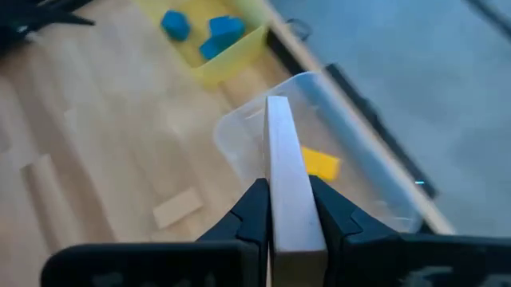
Prompt: How should the yellow bin near [211, 71] be displaced, using the camera's left/right, up/down and forward/back directions, so that it sits where the plain wooden block near [185, 202] is? (in cm)
Response: left 3.1 centimetres, down 17.4 centimetres and back 1.7 centimetres

Prompt: Is the 1 centimetre finger gap too small to fit the plain wooden block near [185, 202]? (yes/no)
Response: yes

